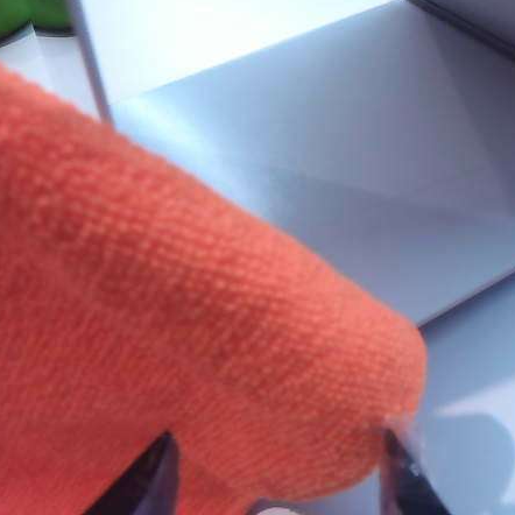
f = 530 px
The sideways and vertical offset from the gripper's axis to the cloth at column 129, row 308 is 2.6 cm to the left and 2.3 cm up.
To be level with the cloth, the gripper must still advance 0.8 cm.
